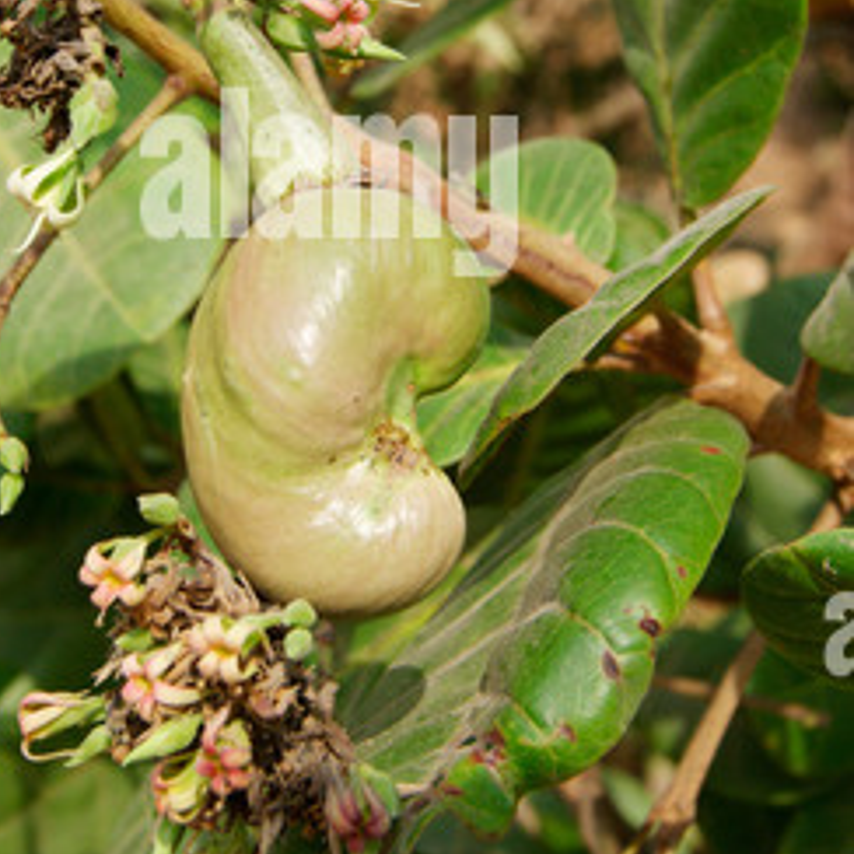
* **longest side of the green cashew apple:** 46mm
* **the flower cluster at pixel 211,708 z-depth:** 213mm
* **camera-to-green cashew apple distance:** 212mm
